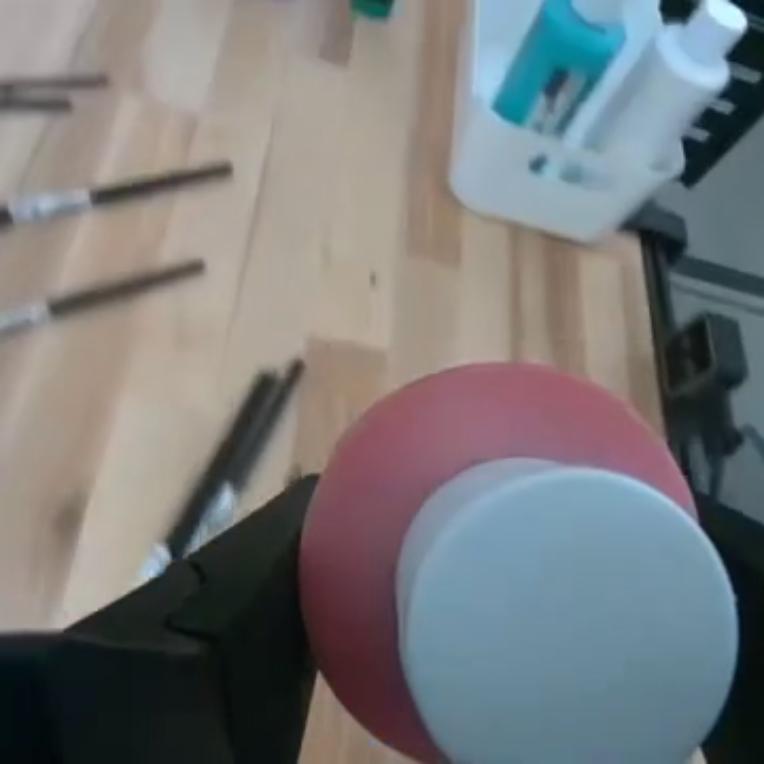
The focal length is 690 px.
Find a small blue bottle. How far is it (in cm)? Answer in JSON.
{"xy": [576, 39], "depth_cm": 35.8}
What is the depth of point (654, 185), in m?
0.434
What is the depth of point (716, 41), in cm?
36.8
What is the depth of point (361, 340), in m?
0.398
